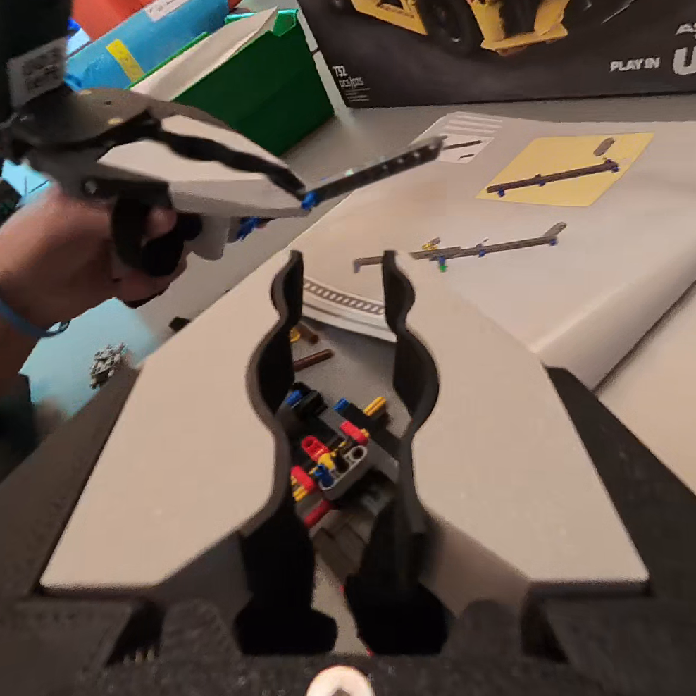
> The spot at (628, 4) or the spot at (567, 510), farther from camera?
The spot at (628, 4)
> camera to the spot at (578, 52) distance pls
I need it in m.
0.347 metres
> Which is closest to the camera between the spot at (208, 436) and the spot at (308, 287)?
The spot at (208, 436)
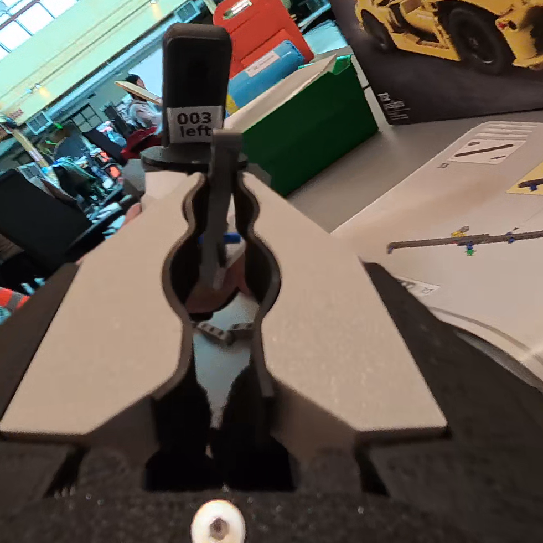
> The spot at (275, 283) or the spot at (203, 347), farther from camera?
The spot at (203, 347)
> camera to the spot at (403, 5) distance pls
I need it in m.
0.410 metres
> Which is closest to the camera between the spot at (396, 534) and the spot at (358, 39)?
The spot at (396, 534)
